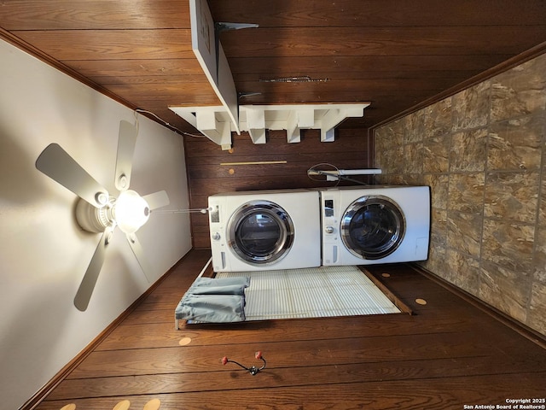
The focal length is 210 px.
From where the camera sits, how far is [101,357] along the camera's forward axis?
1.07 meters

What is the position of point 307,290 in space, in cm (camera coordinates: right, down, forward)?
(26, 65, 159)

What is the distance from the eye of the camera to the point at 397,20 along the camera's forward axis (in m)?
0.81

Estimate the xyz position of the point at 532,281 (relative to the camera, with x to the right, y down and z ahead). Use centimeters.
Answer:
(130, 38, 105)

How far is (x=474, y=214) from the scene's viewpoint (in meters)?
1.34

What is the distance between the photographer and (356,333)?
1174 mm

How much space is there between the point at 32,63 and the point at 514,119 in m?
2.32

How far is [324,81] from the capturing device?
4.21 feet

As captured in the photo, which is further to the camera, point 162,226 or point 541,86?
point 162,226

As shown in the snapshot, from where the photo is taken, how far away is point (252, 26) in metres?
0.81

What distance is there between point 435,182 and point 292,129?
4.23 ft

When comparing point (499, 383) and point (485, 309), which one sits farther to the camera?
point (485, 309)

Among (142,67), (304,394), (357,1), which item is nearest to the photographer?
(357,1)

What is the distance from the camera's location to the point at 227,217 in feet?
5.50

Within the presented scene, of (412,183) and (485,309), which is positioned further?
(412,183)

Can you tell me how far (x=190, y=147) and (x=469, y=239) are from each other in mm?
2664

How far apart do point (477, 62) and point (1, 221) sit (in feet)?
7.43

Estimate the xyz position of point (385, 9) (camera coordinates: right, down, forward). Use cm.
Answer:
(41, -71, 77)

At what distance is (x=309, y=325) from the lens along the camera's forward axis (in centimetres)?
124

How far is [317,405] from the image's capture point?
0.84 m

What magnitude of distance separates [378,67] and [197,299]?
65.8 inches

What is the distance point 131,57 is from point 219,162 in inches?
59.9

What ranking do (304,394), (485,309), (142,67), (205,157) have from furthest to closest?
(205,157) > (485,309) > (142,67) > (304,394)
